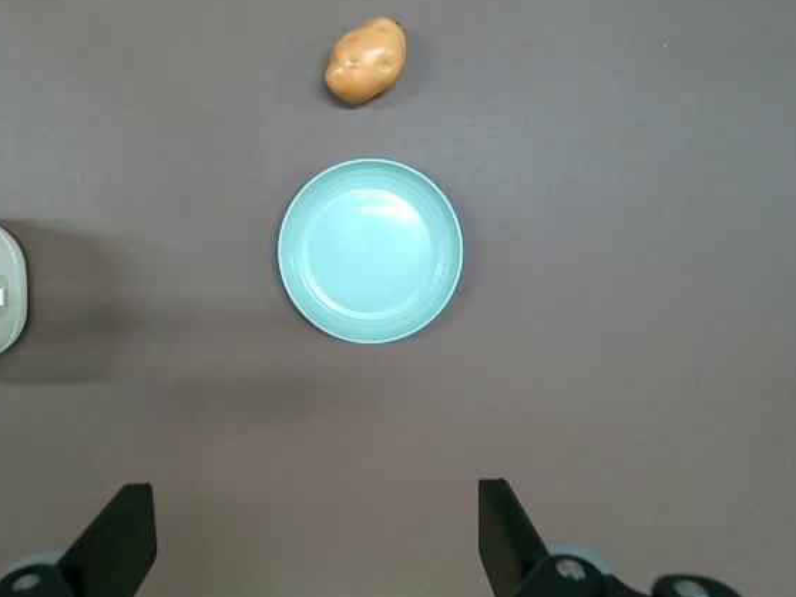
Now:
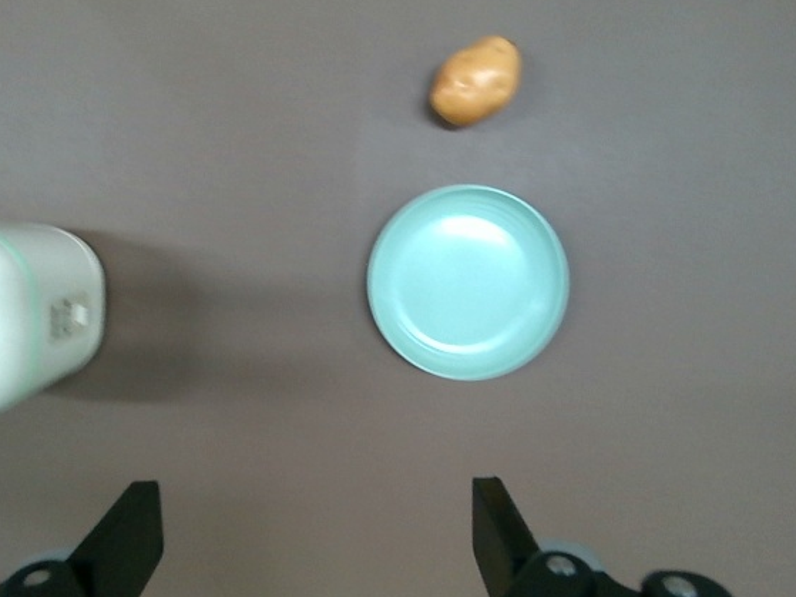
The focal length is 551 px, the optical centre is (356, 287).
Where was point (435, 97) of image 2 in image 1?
[328, 77]
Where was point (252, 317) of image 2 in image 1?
[171, 295]
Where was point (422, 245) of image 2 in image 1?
[327, 218]
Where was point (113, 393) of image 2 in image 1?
[40, 377]
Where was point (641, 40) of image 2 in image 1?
[520, 18]
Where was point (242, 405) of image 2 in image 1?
[167, 380]
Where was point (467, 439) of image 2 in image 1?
[383, 401]
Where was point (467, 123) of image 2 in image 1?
[361, 100]
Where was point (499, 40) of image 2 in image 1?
[383, 20]
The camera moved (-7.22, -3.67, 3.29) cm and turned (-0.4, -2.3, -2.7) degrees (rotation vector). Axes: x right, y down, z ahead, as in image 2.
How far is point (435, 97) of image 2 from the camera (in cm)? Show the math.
In image 1: (328, 77)
Lens distortion: small
Corrected for the turn = (328, 77) rotated by (0.4, 2.3, 2.7) degrees = (360, 72)
Disparity in x = 360 - 435 = -75 px
Pixels from centre = 360 - 356 = 4 px
Depth = (focal length × move right - pixels from centre × move ahead) / disparity = (551 × (-7.22) - 4 × 3.29) / (-75) = (-3978.22 - 13.16) / (-75) = -3991.38 / (-75) = 53.2 cm
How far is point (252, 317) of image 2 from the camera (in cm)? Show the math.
In image 1: (171, 295)
Lens distortion: small
Corrected for the turn = (171, 295) rotated by (0.4, 2.3, 2.7) degrees = (195, 283)
Disparity in x = 195 - 252 = -57 px
Pixels from centre = 195 - 356 = -161 px
Depth = (focal length × move right - pixels from centre × move ahead) / disparity = (551 × (-7.22) - (-161) × 3.29) / (-57) = (-3978.22 - (-529.69)) / (-57) = -3448.53 / (-57) = 60.5 cm
